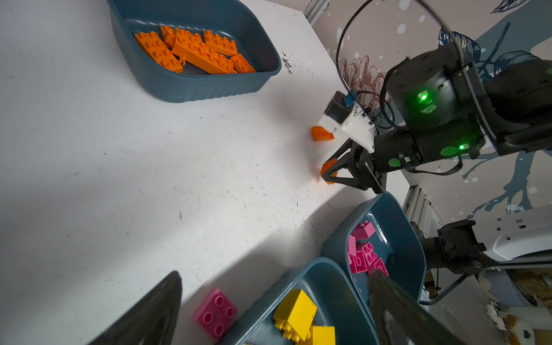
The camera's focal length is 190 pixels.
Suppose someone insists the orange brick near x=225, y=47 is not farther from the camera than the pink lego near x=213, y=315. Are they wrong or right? wrong
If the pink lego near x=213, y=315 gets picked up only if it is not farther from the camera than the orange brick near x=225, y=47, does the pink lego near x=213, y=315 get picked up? yes
